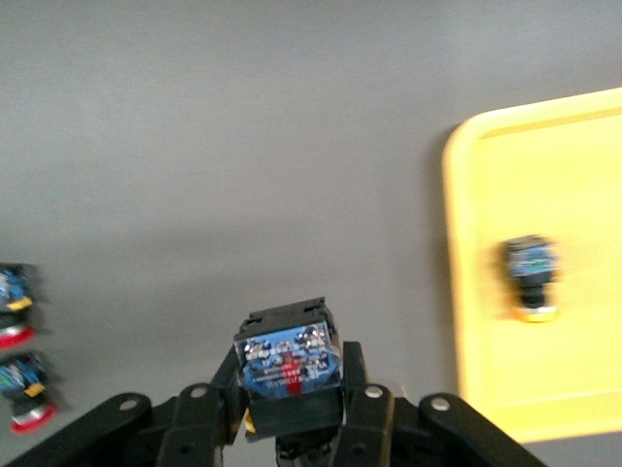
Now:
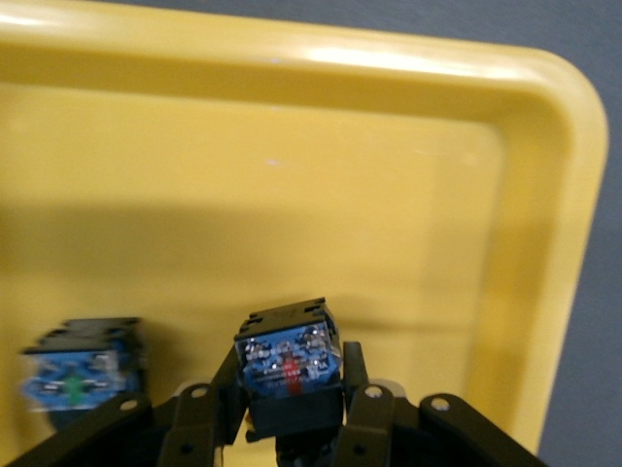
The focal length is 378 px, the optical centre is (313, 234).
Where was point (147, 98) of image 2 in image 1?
[537, 130]
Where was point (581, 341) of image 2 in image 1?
out of view
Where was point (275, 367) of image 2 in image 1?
moved
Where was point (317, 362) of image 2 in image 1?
moved
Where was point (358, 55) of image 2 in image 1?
out of view
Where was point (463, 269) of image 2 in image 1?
out of view
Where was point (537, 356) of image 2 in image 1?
out of view
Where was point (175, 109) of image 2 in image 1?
[550, 132]
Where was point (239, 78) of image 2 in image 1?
[597, 112]
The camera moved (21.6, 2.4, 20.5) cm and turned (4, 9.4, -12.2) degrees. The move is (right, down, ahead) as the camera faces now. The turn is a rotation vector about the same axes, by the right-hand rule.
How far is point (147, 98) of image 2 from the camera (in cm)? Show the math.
In image 1: (537, 130)
Lens distortion: small
Without the rotation = (537, 130) rotated by (-4, -9.4, 12.2) degrees = (471, 203)
Parallax in x = 471 - 147 = 324 px
Pixels from centre = 471 - 313 = 158 px
Depth = (focal length * move right - pixels from centre * move ahead) / parallax = (378 * 21.6 - 158 * 20.5) / 324 = (8164.8 - 3239) / 324 = 4925.8 / 324 = 15.2 cm
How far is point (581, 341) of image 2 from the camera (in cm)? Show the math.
In image 1: out of view, so can't triangulate
Depth by eye: about 19.5 cm
